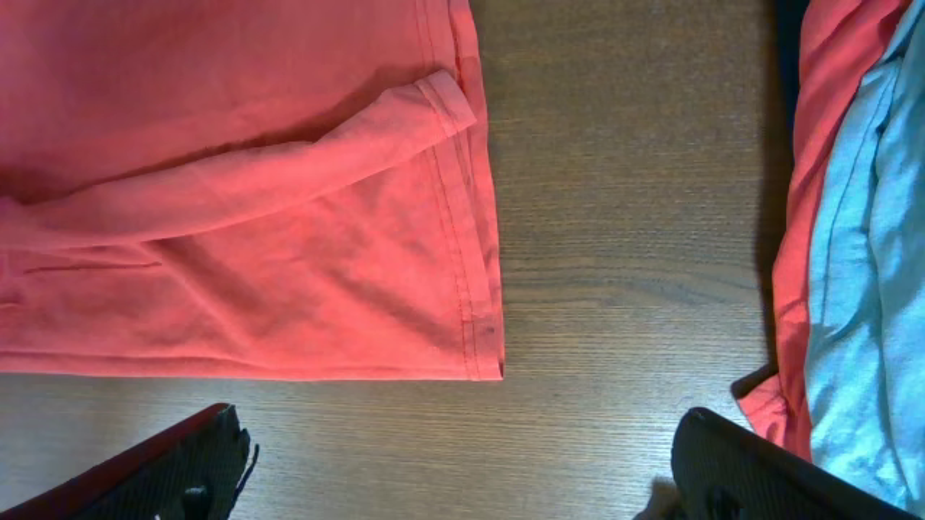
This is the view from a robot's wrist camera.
Which side of the fingers is the light grey-blue garment seen at (865, 353) on, and how far over? Roughly is fine. Tell me briefly.
=> Best guess: 19 cm right.
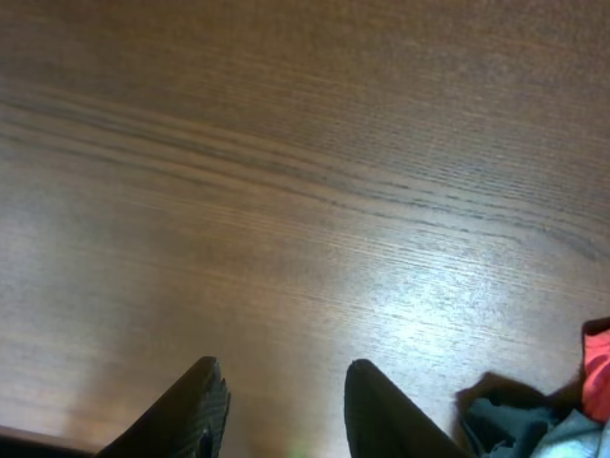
Which side of the fingers is the light grey-blue garment seen at (567, 433) on, and how far over? Roughly is fine. Tell me briefly.
=> Best guess: 21 cm right.
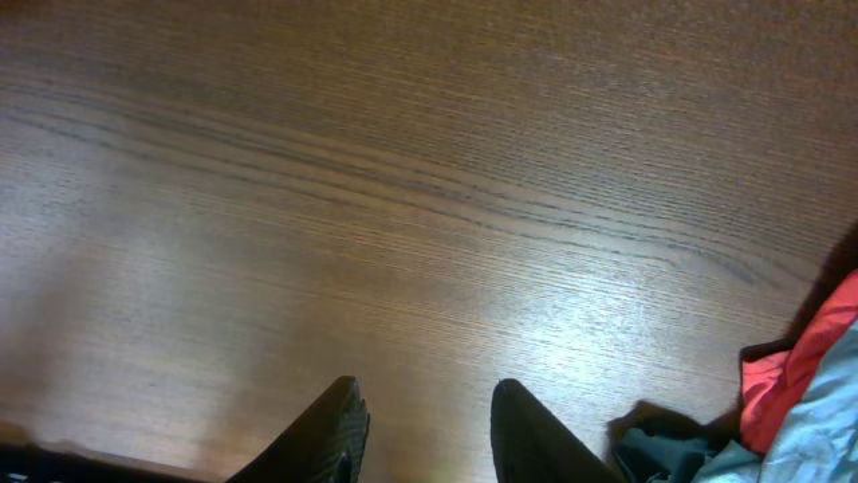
Which side of the fingers is the light grey-blue garment seen at (811, 455) on, and how far over? Roughly is fine. Tell me briefly.
=> Best guess: 24 cm right.
